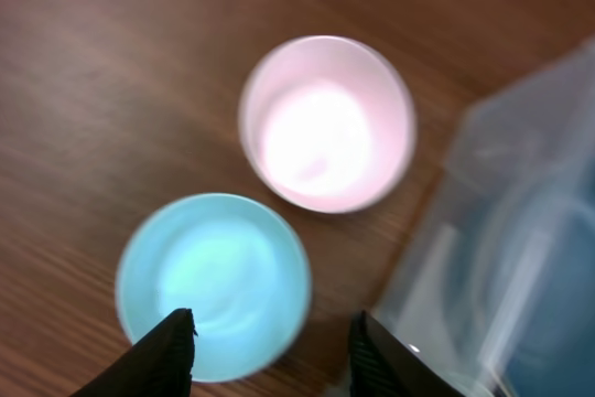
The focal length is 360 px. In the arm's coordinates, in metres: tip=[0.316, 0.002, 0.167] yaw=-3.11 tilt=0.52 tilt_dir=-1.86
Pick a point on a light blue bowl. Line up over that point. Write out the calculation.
Light blue bowl: at (213, 280)
Spot straight below the gripper: (229, 250)
Gap right in the picture ≈ -0.012 m
Gap up in the picture ≈ -0.023 m
Picture right, in the arm's axes = (cos(yaw), sin(yaw)) = (cos(-3.11), sin(-3.11)) = (-1.000, -0.032)
Picture up, in the arm's axes = (-sin(yaw), cos(yaw)) = (0.032, -1.000)
Move = gap right × picture right + gap up × picture up = -0.012 × (-1.000, -0.032) + (-0.023) × (0.032, -1.000) = (0.011, 0.023) m
Goal = tip + move = (0.316, 0.002) + (0.011, 0.023) = (0.327, 0.025) m
Distance to move = √(0.011² + 0.023²) = 0.025 m
Lined up before moving (within 0.02 m)? 0.025 ≥ 0.02, so no
